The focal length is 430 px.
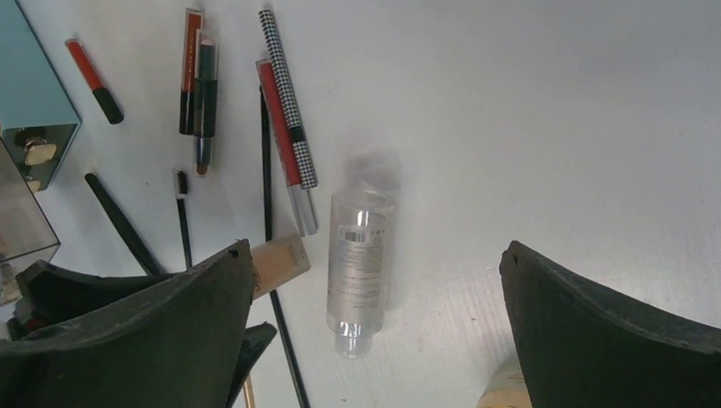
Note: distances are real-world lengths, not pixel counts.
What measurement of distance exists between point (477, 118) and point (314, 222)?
0.486 ft

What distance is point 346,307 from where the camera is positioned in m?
0.280

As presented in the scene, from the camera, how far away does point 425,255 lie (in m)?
0.280

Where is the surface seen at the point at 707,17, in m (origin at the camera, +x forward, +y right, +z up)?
(0.170, 0.146, 0.078)

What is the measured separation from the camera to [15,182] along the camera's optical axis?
435 millimetres

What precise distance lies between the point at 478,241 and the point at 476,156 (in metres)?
0.052

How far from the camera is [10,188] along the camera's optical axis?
1.416ft

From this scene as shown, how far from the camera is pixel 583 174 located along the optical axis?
0.213 metres

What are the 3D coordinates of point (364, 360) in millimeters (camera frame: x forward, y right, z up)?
(336, 4, -122)

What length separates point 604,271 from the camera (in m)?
0.218

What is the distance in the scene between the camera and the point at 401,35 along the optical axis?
252 millimetres

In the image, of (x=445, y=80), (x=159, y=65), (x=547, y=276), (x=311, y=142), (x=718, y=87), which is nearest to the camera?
(x=547, y=276)

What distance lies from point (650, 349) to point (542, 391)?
0.168 ft

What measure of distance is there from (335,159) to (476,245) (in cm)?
11.4

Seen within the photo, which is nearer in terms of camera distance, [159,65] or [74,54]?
[159,65]

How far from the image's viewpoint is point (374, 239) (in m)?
0.264

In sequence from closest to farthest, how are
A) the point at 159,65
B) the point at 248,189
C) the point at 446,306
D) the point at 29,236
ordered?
1. the point at 446,306
2. the point at 248,189
3. the point at 159,65
4. the point at 29,236

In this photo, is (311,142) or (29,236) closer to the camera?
(311,142)

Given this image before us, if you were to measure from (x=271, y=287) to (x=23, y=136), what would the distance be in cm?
35.1

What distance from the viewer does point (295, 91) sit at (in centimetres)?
30.8

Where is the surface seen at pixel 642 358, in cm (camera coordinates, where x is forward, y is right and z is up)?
(6.8, 4.6, -2.5)

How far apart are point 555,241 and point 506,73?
0.311ft

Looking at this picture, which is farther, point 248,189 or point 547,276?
point 248,189
